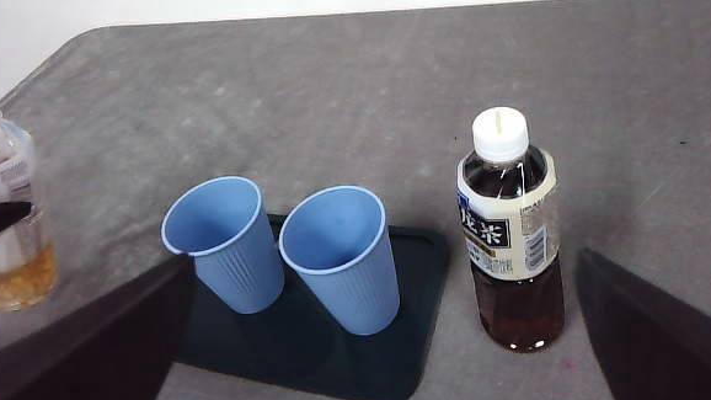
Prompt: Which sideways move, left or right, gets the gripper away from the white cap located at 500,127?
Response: Left

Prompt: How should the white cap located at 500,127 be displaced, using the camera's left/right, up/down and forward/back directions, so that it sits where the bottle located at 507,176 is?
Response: Right 0.5 centimetres; down 2.8 centimetres; forward 0.5 centimetres

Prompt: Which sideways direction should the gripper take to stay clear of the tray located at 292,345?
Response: Right

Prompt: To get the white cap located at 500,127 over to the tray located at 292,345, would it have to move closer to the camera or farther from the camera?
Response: Farther

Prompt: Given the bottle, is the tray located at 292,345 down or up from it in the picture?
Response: Down

